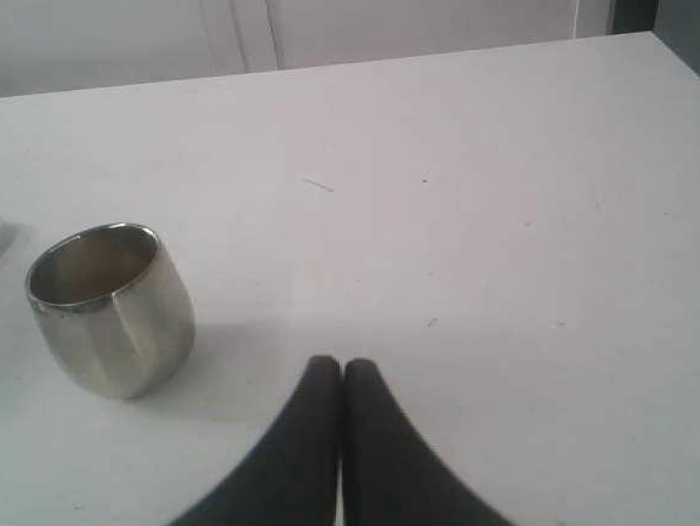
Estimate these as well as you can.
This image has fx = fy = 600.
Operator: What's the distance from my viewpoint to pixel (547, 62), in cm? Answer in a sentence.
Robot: The photo places pixel (547, 62) at a depth of 62.9 centimeters.
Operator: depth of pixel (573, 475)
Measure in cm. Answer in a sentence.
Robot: From the viewpoint of this photo, pixel (573, 475) is 27.2 centimeters away.
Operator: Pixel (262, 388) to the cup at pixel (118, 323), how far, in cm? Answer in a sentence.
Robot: The direct distance between pixel (262, 388) and the cup at pixel (118, 323) works out to 8.5 centimeters.
